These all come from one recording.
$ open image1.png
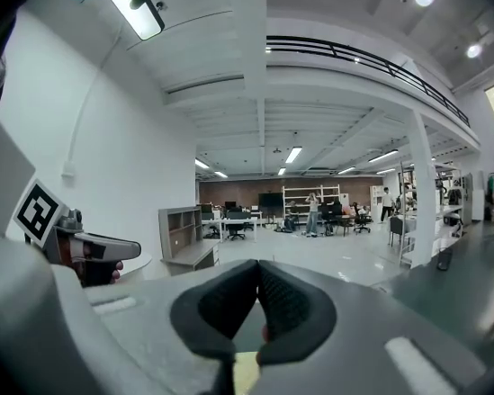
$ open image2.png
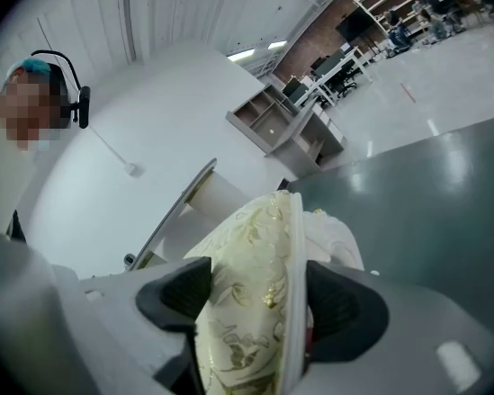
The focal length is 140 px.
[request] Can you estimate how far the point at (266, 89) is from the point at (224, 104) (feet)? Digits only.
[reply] 2.0
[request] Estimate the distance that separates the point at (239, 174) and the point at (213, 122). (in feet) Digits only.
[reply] 2.1
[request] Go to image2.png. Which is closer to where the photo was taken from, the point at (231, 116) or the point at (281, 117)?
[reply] point at (231, 116)
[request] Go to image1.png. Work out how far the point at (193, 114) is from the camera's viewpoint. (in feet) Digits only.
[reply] 6.7
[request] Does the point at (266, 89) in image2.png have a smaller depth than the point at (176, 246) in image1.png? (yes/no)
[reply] Yes.
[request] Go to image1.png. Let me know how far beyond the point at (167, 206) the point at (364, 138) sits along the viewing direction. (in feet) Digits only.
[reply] 2.9
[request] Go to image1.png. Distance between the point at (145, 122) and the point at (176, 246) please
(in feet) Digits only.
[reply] 5.2
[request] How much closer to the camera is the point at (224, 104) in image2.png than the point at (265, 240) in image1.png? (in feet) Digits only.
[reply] 9.6
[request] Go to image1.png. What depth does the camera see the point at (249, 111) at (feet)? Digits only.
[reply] 6.6
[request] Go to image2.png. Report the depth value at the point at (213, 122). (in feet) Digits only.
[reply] 4.5
